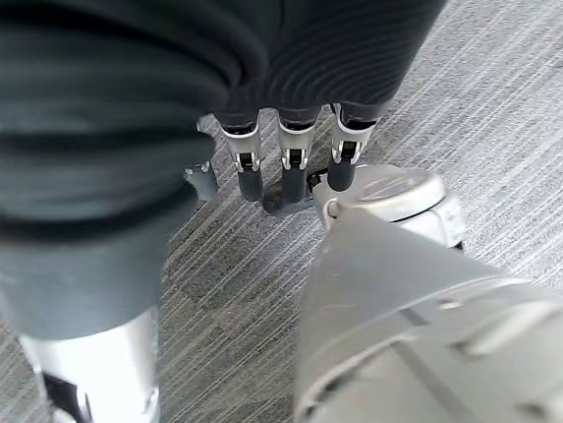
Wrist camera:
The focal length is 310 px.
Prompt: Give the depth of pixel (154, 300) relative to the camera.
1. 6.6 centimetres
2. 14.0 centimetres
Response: 1

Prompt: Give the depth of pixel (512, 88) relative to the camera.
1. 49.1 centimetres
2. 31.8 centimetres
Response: 1

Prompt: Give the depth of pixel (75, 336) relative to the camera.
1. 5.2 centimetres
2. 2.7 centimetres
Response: 1

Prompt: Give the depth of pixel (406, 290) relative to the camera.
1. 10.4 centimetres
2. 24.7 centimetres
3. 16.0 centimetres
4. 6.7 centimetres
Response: 3

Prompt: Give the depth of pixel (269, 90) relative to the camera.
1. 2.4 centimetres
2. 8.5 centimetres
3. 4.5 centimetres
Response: 2

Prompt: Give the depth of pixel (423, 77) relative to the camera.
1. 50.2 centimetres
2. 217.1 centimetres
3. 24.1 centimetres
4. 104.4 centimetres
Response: 1

